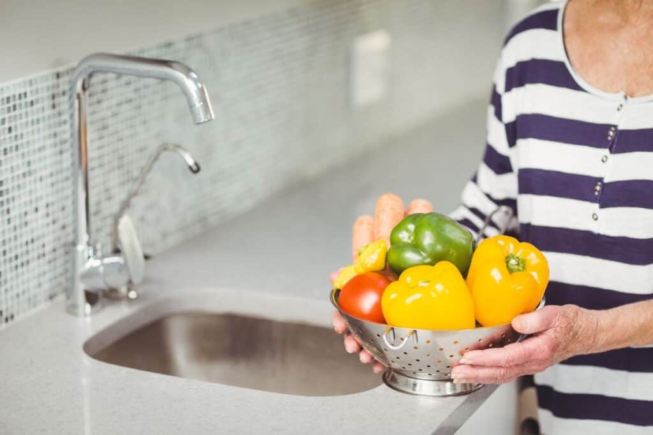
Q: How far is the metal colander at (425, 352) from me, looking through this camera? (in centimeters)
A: Approx. 157.7 centimeters
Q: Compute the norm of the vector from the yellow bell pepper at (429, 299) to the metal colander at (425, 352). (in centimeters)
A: Approx. 6.6 centimeters
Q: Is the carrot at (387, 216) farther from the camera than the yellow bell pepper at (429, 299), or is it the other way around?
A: The carrot
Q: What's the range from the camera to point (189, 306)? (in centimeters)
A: Approx. 196.8 centimeters
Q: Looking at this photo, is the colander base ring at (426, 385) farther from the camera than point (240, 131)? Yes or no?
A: No
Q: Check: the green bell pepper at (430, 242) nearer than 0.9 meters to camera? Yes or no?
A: No
